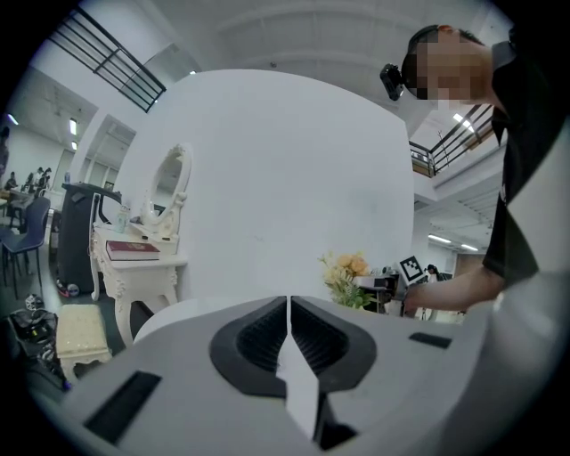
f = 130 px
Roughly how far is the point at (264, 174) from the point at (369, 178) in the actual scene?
roughly 58.2 cm
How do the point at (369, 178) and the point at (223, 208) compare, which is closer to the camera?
the point at (369, 178)
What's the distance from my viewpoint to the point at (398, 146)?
roughly 61.8 cm
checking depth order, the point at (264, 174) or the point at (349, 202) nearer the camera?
the point at (349, 202)
